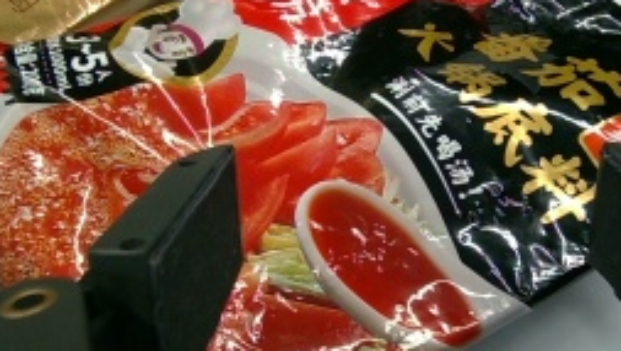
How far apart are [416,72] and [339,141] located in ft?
0.099

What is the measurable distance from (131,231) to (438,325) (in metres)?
0.070

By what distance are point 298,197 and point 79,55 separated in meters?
0.080

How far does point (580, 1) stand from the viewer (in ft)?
0.553

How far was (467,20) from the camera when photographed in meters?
0.167

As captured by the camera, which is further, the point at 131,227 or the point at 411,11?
the point at 411,11

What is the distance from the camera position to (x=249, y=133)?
0.146 meters

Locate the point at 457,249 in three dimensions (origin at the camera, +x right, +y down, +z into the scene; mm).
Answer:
(34, 17, 121)

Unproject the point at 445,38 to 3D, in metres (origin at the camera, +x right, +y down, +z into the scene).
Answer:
(0.041, -0.042, 0.156)

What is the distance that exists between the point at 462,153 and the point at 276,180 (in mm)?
47

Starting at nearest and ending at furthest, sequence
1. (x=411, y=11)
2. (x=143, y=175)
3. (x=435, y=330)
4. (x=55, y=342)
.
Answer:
(x=55, y=342)
(x=435, y=330)
(x=143, y=175)
(x=411, y=11)

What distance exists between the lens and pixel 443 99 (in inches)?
5.45

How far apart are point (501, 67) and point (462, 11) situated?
3.4 centimetres

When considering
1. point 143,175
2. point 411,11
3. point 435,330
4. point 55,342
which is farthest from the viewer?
point 411,11

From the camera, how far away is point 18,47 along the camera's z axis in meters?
0.160

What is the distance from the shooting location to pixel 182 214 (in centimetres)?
7.4

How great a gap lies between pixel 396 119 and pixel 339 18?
4.6 centimetres

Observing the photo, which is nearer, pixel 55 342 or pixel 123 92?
pixel 55 342

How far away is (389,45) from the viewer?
0.155 metres

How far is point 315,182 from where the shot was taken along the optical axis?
133 millimetres

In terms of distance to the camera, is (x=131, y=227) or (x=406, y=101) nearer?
(x=131, y=227)

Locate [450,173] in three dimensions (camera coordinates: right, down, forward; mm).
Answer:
(35, -1, 129)

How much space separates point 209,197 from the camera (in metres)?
0.081
